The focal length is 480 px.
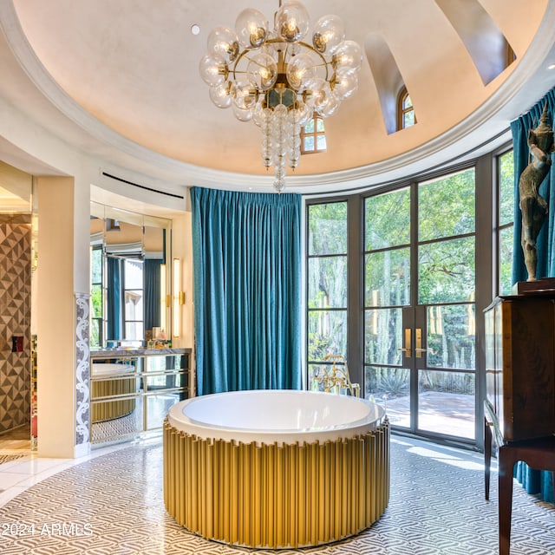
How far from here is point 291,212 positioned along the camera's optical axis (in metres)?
5.71

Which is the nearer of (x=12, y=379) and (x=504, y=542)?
(x=504, y=542)

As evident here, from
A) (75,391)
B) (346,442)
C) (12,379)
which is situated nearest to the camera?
(346,442)

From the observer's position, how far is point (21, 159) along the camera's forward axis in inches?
146

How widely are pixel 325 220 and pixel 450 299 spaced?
1.81m

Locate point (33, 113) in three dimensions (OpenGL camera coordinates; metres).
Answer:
(-1.77, 1.19, -3.48)

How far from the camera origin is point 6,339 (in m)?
5.21

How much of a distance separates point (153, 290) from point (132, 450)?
1.77 meters

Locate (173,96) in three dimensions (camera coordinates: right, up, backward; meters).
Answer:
(-1.03, 1.78, -4.72)

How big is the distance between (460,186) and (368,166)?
0.95 metres

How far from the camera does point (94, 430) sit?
4.39m

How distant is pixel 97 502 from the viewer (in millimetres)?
3148

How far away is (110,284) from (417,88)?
3574mm

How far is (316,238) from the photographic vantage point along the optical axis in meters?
5.79

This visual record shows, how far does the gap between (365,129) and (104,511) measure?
13.8 feet

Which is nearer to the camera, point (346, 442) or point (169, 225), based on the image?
point (346, 442)

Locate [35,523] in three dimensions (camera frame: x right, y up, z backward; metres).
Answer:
(-1.43, -1.45, -2.84)

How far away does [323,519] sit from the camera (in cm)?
249

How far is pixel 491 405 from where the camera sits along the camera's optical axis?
2869 millimetres

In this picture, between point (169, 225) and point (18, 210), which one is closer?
point (18, 210)

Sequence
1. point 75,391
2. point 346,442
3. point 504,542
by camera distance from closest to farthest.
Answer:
point 504,542
point 346,442
point 75,391

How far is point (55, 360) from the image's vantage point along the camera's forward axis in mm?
4125

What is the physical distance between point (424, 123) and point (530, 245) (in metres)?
2.41
